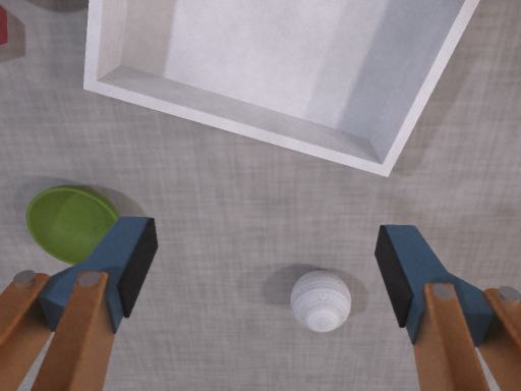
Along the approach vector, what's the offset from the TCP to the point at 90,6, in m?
around 0.159 meters
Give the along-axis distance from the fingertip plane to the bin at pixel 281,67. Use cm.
around 20.6 centimeters
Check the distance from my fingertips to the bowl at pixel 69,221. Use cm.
around 31.1 centimeters
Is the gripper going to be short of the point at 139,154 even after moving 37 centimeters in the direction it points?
no
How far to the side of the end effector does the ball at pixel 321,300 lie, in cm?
right 4.7 centimeters
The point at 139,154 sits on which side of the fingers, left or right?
left
